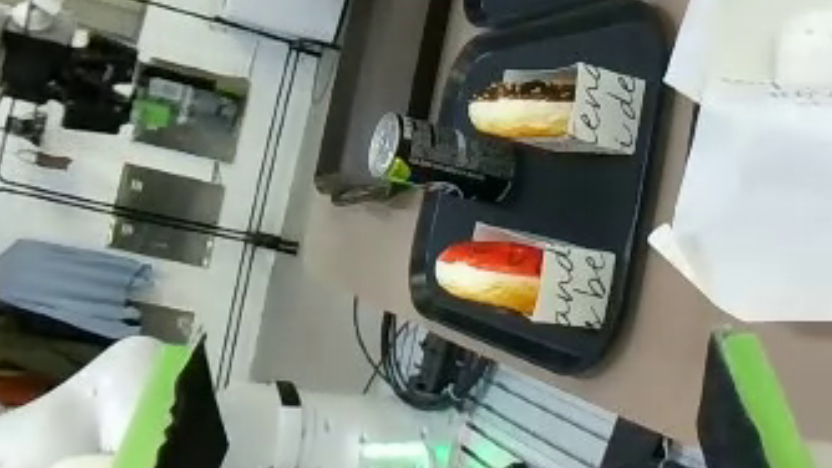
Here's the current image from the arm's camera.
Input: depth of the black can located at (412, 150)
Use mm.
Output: 686 mm
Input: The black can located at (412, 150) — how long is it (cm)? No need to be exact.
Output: 12 cm
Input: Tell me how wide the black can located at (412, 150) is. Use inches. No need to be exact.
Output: 2 in
